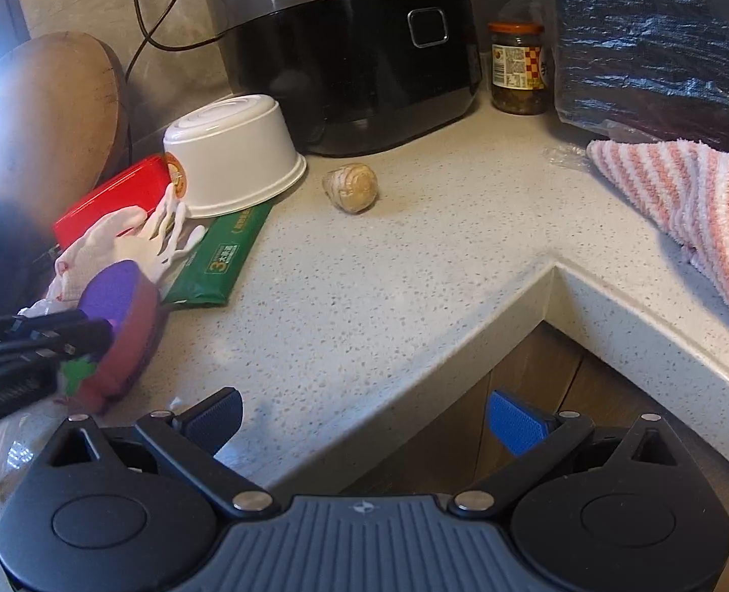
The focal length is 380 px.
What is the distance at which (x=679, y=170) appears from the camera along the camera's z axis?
0.181 meters

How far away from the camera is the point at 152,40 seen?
16.51 inches

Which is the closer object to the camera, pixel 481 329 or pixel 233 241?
pixel 481 329

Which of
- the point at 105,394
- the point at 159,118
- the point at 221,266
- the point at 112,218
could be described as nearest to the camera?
the point at 105,394

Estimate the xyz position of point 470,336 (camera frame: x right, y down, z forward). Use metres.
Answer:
(0.054, 0.021, 0.188)

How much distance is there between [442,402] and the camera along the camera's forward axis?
0.201 m

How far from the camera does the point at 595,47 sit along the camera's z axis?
220 mm

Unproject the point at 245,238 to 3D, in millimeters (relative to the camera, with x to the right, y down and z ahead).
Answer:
(-94, -46, 290)

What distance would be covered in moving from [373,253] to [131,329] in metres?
0.169

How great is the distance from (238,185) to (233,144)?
0.124ft

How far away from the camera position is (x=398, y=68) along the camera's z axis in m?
0.312

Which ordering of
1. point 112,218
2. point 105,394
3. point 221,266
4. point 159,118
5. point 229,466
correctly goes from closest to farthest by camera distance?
point 229,466
point 105,394
point 221,266
point 112,218
point 159,118

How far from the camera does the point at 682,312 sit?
0.167 metres

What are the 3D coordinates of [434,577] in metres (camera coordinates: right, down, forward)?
(0.009, 0.036, 0.038)

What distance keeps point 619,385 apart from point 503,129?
29.0cm

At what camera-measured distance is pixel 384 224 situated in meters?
0.278

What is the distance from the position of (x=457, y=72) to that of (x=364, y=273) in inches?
10.68

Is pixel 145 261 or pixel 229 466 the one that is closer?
pixel 229 466

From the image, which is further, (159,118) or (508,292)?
(159,118)

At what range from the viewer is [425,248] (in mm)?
250

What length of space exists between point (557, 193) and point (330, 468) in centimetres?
26.0

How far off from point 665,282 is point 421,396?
17.4 centimetres

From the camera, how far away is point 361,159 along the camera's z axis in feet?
1.215
